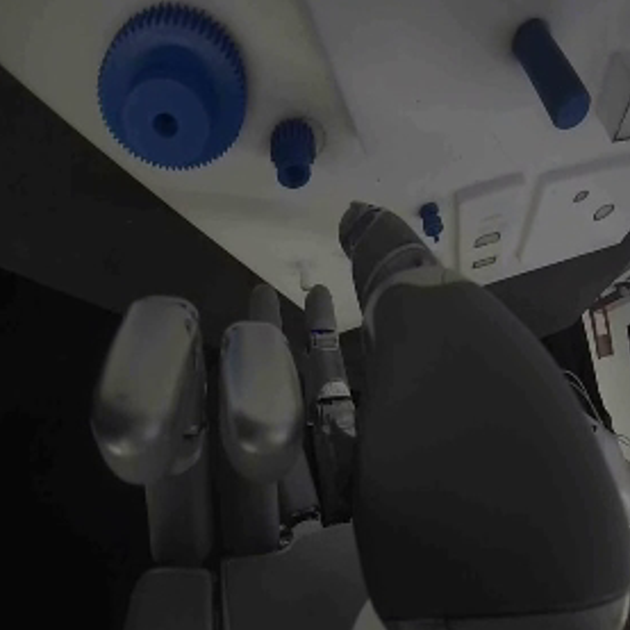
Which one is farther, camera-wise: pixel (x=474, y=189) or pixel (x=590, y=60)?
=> pixel (x=474, y=189)
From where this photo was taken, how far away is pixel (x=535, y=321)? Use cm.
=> I'd estimate 48.1 cm.
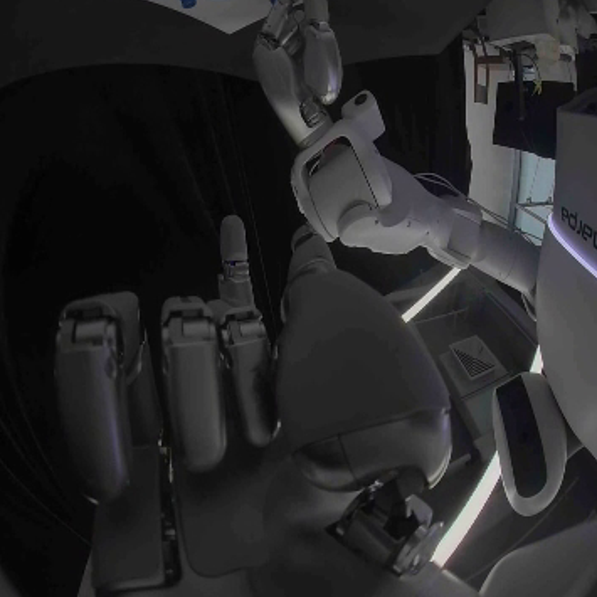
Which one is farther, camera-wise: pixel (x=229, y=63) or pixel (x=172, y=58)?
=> pixel (x=229, y=63)
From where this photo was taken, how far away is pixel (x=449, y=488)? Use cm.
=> I'd estimate 176.6 cm.
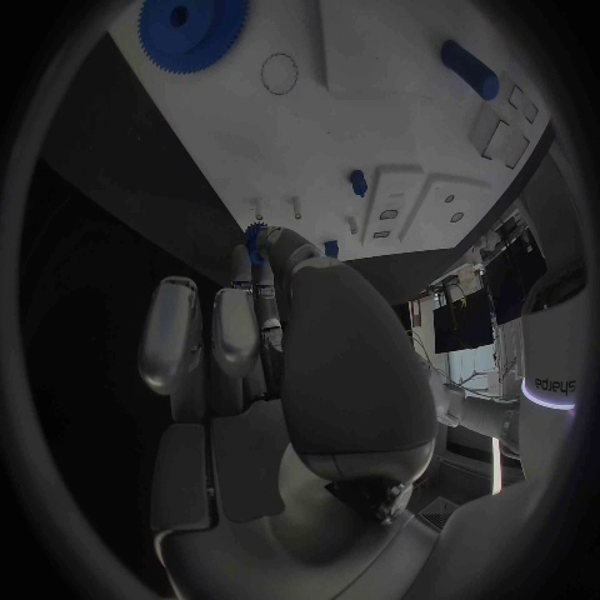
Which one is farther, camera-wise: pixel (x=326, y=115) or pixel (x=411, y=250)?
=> pixel (x=411, y=250)
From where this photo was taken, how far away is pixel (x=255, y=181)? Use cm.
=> I'd estimate 14.3 cm.
